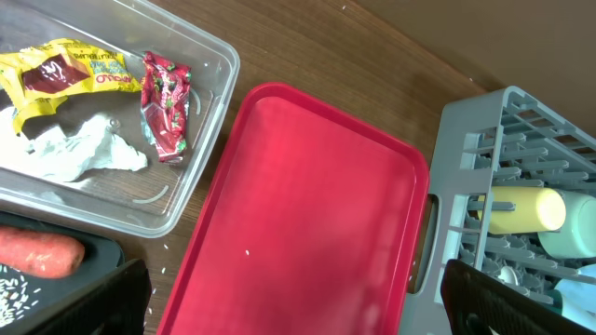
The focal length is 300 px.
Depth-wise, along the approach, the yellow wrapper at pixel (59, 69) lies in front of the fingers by 21 centimetres.
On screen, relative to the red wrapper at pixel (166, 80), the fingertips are lower.
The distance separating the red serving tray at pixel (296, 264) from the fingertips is 30 centimetres.
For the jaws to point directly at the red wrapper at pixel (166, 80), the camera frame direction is up.
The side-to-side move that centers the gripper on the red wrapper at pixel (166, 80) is 14 centimetres left.
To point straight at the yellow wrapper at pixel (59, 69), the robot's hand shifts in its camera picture up.
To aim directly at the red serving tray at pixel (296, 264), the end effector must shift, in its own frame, down.
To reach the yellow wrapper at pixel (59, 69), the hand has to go left.
